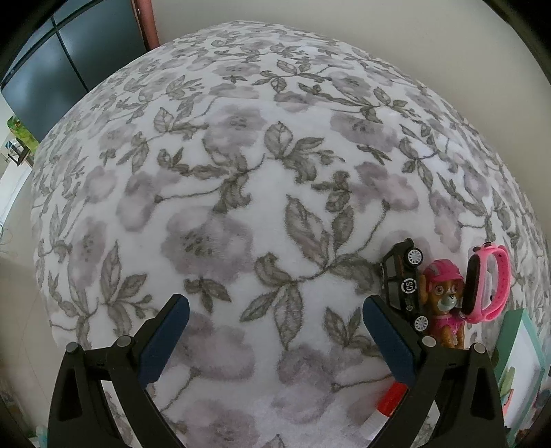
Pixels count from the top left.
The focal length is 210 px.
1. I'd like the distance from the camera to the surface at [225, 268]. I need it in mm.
approx. 145 mm
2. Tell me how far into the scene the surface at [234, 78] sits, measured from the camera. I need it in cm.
approx. 22.9 cm
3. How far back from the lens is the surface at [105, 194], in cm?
approx. 16.7 cm
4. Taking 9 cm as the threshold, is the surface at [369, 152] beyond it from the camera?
yes
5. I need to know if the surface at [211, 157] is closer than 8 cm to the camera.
no
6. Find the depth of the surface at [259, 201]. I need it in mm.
approx. 163 mm
